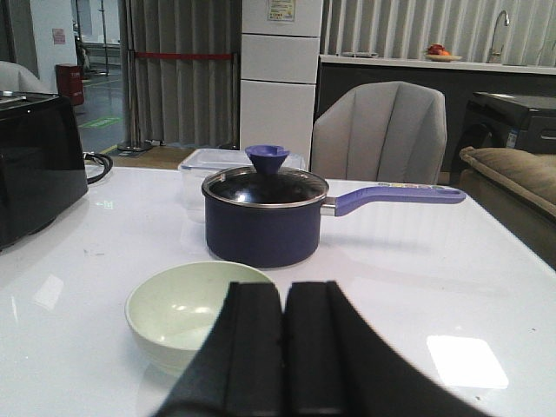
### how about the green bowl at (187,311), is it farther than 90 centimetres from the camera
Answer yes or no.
No.

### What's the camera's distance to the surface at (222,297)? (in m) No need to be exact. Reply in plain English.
The range from the camera to the surface at (222,297) is 0.45 metres.

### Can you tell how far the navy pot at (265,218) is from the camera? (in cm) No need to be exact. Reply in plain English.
The distance between the lens and the navy pot at (265,218) is 51 centimetres.

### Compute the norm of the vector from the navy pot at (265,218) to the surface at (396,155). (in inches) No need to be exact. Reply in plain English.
Between the navy pot at (265,218) and the surface at (396,155), the distance is 45 inches.

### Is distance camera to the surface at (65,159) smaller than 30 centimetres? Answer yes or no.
No.

